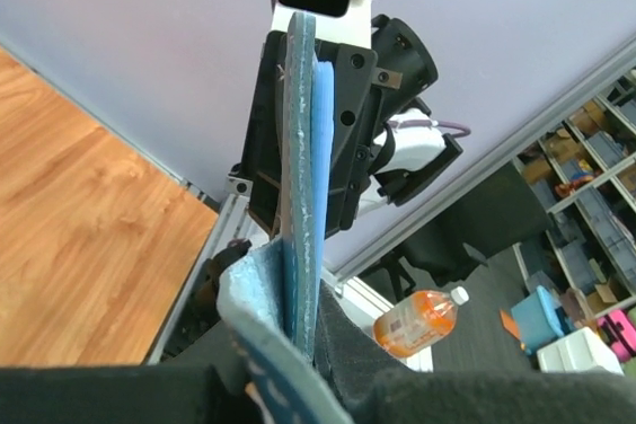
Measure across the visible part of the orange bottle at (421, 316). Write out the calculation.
True span ≈ 9.8 cm
Edges: (409, 296), (436, 340)
Apparent span = √((436 - 409)² + (340 - 296)²) = 52 px
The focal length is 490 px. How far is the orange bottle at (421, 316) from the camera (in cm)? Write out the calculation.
Distance = focal length · true span / apparent span = 490 · 9.8 / 52 = 92.3 cm
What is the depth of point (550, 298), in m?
4.16
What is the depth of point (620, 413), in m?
0.03
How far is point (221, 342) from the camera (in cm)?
8.8
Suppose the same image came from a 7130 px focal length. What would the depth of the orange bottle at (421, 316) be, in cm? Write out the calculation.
Distance = focal length · true span / apparent span = 7130 · 9.8 / 52 = 1343.7 cm
